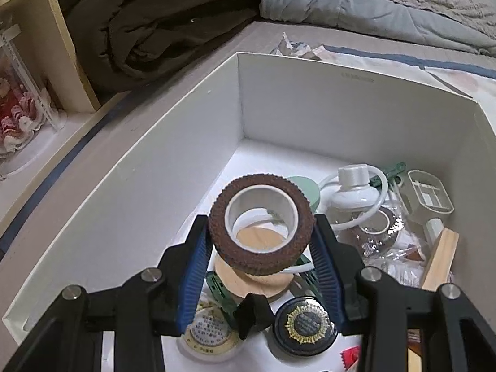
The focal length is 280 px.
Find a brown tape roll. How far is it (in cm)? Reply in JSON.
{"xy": [247, 260], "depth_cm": 9.7}
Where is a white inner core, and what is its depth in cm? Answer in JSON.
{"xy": [264, 198], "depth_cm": 11.8}
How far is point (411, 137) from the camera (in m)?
0.26
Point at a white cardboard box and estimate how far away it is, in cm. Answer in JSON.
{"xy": [287, 117], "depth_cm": 30.6}
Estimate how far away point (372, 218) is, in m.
0.22
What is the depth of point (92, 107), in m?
0.41
